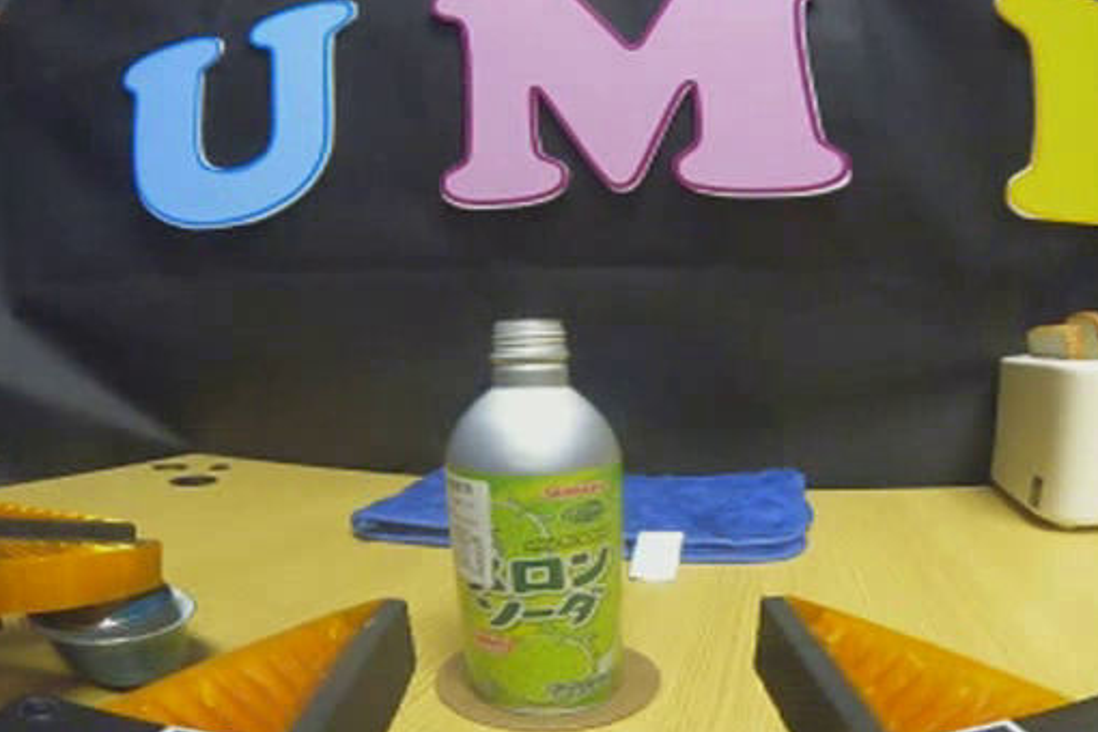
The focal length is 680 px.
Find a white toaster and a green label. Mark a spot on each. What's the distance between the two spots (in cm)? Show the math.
White toaster: pixel (1094, 440), depth ≈ 38.5 cm
Green label: pixel (535, 558), depth ≈ 23.2 cm
Difference across the image ≈ 38.3 cm
Depth difference = 38.5 − 23.2 = 15.3 cm
Straight-line distance = √(difference across the image² + depth difference²) = √(38.3² + 15.3²) = 41.2 cm
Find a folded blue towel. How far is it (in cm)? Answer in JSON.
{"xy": [718, 511], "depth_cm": 49.1}
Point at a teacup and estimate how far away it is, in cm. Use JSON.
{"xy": [125, 638], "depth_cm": 21.5}
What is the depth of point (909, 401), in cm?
57.7
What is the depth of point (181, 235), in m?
0.661
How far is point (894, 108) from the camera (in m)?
0.516
